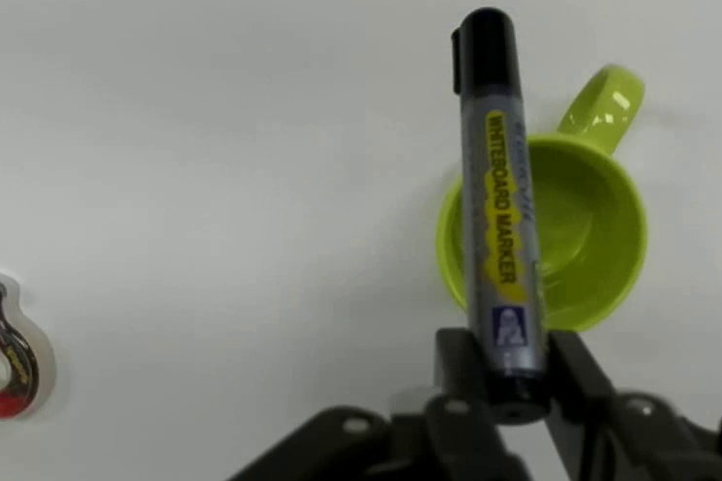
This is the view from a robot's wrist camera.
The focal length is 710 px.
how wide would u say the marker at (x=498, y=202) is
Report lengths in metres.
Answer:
0.018 m
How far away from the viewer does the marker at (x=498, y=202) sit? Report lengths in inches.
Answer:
7.1 in
